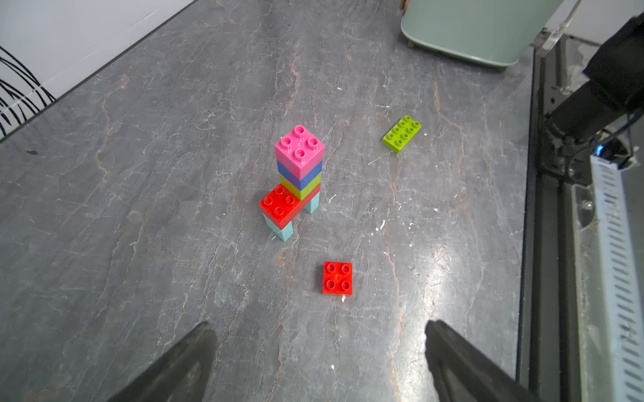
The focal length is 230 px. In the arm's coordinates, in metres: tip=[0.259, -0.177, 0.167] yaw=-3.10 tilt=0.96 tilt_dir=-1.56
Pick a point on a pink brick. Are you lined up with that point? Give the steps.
Pink brick: at (298, 148)
Spot straight below the gripper: (313, 329)
Gap right in the picture ≈ -0.016 m
Gap up in the picture ≈ 0.126 m
Picture right, in the arm's axes = (cos(yaw), sin(yaw)) = (cos(-3.10), sin(-3.10)) = (-0.999, -0.042)
Picture up, in the arm's axes = (-sin(yaw), cos(yaw)) = (0.042, -0.999)
Move = gap right · picture right + gap up · picture up = -0.016 · (-0.999, -0.042) + 0.126 · (0.042, -0.999) = (0.021, -0.125) m
Goal = tip + move = (0.259, -0.177) + (0.021, -0.125) = (0.280, -0.302) m
Distance to move = √(0.021² + (-0.125)²) = 0.127 m
Lined up (within 0.02 m)? 0.127 ≥ 0.02, so no
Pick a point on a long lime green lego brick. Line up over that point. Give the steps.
Long lime green lego brick: at (403, 131)
Spot straight below the gripper: (313, 329)
Gap right in the picture ≈ 0.138 m
Gap up in the picture ≈ 0.254 m
Picture right, in the arm's axes = (cos(yaw), sin(yaw)) = (cos(-3.10), sin(-3.10)) = (-0.999, -0.042)
Picture up, in the arm's axes = (-sin(yaw), cos(yaw)) = (0.042, -0.999)
Move = gap right · picture right + gap up · picture up = 0.138 · (-0.999, -0.042) + 0.254 · (0.042, -0.999) = (-0.127, -0.260) m
Goal = tip + move = (0.259, -0.177) + (-0.127, -0.260) = (0.132, -0.437) m
Distance to move = √((-0.127)² + (-0.260)²) = 0.289 m
Lined up before the move (within 0.02 m)? 0.289 ≥ 0.02, so no
